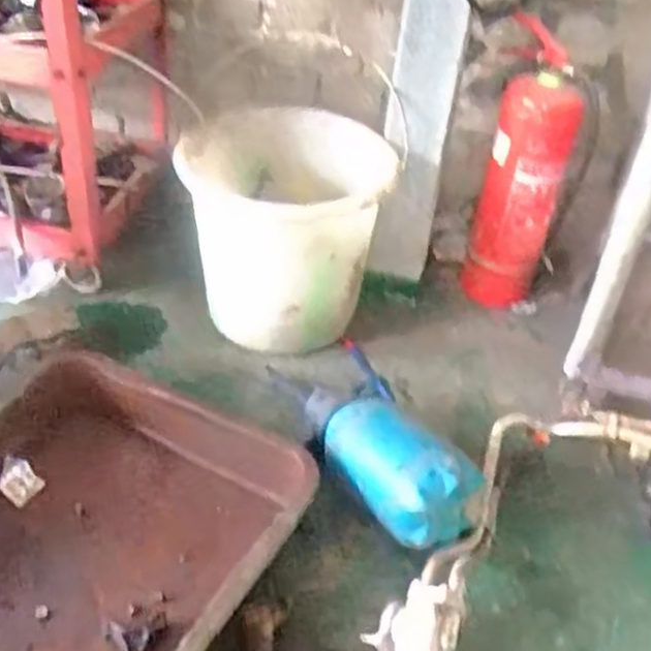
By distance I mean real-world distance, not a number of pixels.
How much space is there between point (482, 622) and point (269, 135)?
31.08 inches

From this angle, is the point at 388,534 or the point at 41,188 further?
the point at 41,188

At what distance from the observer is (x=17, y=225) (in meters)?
1.296

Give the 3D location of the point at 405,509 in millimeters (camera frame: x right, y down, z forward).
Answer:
(96, 222, 978)

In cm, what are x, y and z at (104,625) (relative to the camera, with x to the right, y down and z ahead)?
(-24.8, 33.7, 90.9)

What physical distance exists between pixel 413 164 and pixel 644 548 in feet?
2.223

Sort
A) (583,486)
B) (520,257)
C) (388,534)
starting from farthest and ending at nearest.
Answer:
1. (520,257)
2. (583,486)
3. (388,534)

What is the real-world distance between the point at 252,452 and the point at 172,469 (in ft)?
0.373

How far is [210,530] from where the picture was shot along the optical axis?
1.064 metres

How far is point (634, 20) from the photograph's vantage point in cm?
132.3

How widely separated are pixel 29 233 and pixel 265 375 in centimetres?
44.0

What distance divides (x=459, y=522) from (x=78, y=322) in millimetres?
603

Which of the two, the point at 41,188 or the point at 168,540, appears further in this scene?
the point at 41,188

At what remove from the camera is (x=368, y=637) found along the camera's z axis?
2.946ft

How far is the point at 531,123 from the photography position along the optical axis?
4.283 ft

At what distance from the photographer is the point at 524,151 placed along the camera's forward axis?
52.44 inches

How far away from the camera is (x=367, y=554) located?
1.040m

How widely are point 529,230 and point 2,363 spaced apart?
2.844 ft

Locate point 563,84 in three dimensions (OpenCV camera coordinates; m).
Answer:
(0.370, -0.375, 1.263)

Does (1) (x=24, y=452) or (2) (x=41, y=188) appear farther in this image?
(2) (x=41, y=188)

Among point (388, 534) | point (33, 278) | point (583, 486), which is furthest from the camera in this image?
point (33, 278)

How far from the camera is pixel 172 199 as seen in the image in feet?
4.614

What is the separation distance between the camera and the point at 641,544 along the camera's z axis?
107.8 cm
